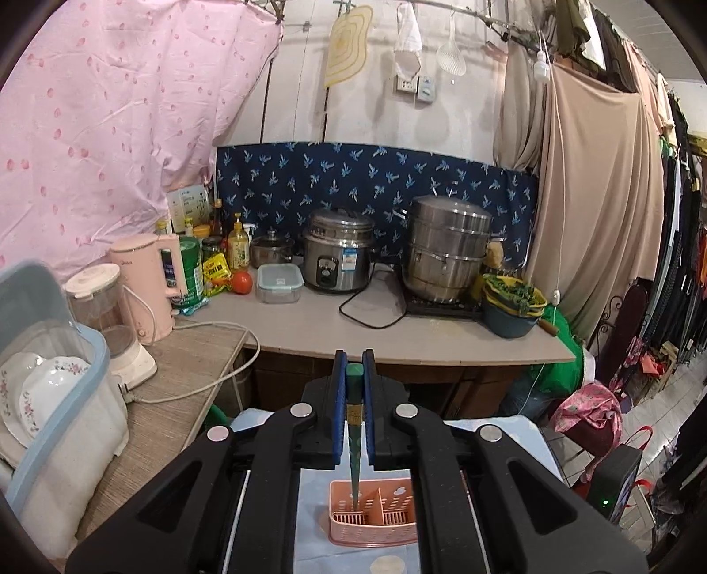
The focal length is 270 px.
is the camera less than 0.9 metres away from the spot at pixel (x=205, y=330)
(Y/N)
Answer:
Y
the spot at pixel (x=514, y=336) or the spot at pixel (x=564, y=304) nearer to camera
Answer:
the spot at pixel (x=514, y=336)
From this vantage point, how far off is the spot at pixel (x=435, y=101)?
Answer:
0.994 metres
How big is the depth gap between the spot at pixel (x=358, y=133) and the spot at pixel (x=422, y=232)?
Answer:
0.250 metres
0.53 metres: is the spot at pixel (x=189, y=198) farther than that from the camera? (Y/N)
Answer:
Y
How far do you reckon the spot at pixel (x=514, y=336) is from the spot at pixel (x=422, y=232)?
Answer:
0.465 metres
